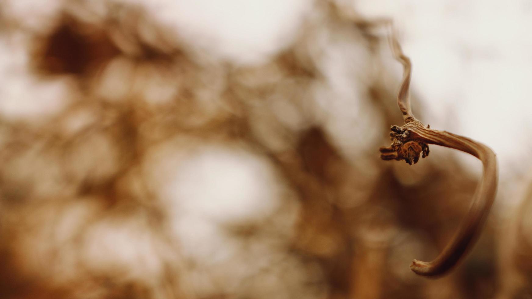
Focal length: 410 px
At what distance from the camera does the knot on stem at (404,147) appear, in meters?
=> 0.115 meters.
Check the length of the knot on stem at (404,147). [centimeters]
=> 1.4 centimeters.
